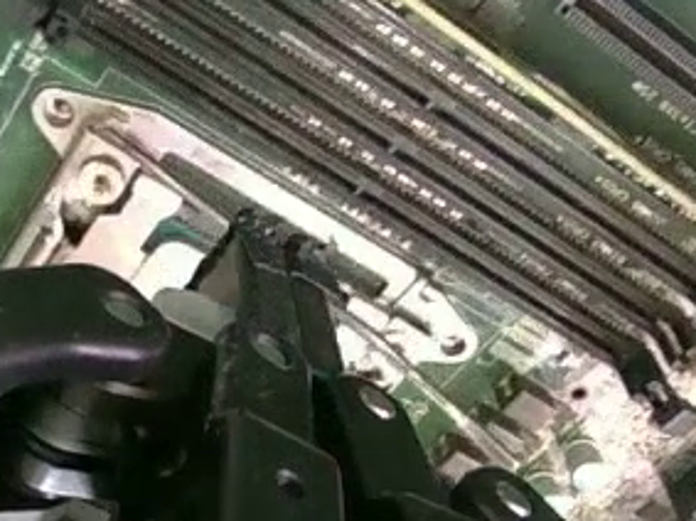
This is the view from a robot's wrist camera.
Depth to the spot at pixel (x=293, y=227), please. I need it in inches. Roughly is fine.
Close to 8 in.

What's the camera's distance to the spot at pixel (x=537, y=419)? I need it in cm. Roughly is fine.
22 cm, roughly.

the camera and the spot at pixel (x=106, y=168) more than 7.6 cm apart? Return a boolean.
true

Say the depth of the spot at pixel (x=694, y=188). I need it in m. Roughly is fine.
Looks like 0.20 m.

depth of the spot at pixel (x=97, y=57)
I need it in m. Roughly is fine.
0.17 m, roughly.

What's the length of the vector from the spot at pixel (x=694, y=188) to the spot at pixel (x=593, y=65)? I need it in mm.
Roughly 34 mm in a straight line.

